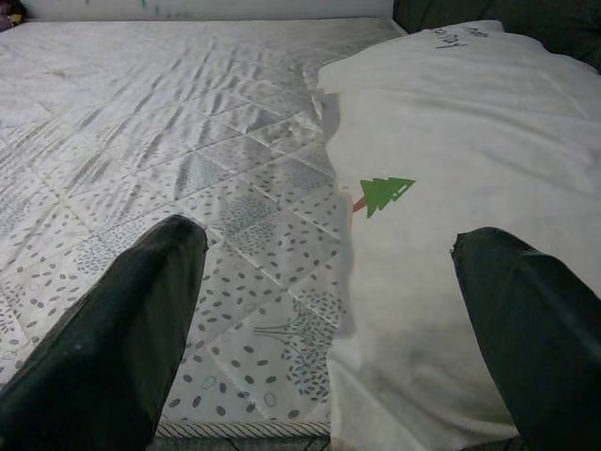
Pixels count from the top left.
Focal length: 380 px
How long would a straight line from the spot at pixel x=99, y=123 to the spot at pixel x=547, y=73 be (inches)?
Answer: 26.3
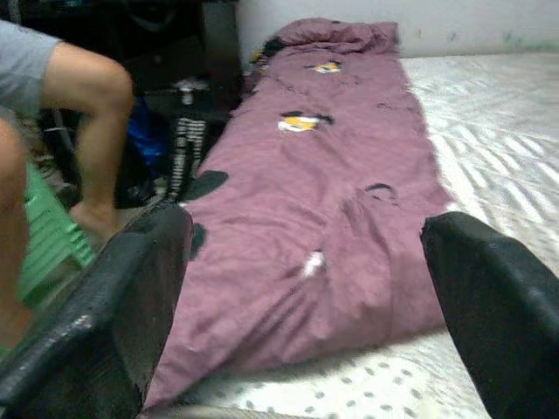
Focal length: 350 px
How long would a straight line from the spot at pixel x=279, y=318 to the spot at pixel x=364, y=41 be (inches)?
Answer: 47.6
